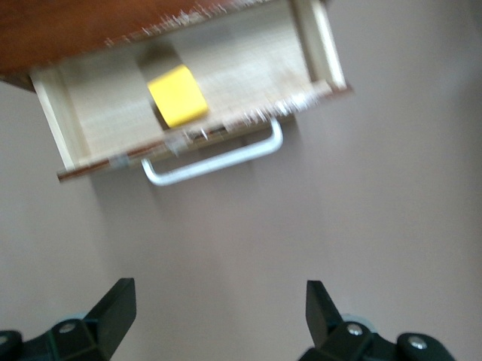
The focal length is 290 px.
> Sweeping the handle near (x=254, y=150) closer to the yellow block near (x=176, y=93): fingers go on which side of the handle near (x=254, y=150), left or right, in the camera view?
right
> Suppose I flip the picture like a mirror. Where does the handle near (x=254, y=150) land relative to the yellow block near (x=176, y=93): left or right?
left
